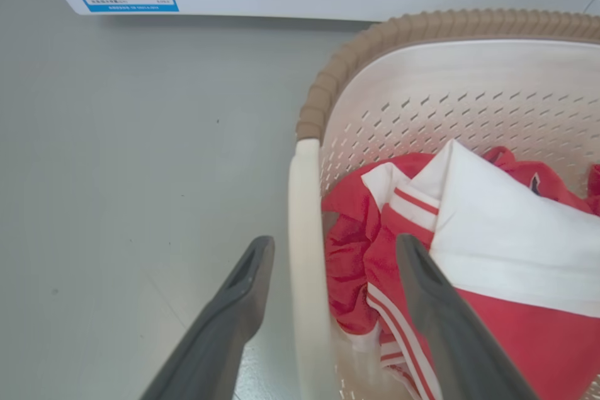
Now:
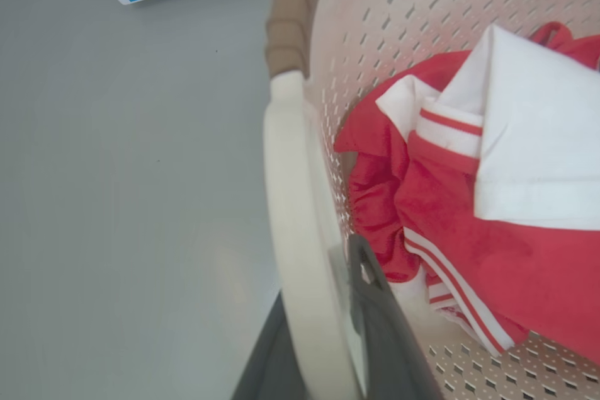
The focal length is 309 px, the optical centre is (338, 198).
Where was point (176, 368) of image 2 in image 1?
out of view
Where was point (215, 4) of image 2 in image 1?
[223, 69]
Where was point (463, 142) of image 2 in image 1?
moved
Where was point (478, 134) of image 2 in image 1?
moved
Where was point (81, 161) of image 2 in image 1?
out of view
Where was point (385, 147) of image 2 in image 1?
moved
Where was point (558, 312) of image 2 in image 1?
out of view
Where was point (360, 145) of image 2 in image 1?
moved
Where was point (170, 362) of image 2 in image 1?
out of view
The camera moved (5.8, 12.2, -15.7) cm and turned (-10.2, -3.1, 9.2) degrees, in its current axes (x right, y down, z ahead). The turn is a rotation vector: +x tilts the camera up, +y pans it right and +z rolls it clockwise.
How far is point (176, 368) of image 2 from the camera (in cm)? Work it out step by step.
Same point in image 1: out of view, so can't triangulate
Estimated depth ≈ 31.3 cm
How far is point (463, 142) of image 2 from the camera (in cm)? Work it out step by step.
Same point in image 1: it moved, so can't triangulate
Estimated depth ≈ 13.0 cm
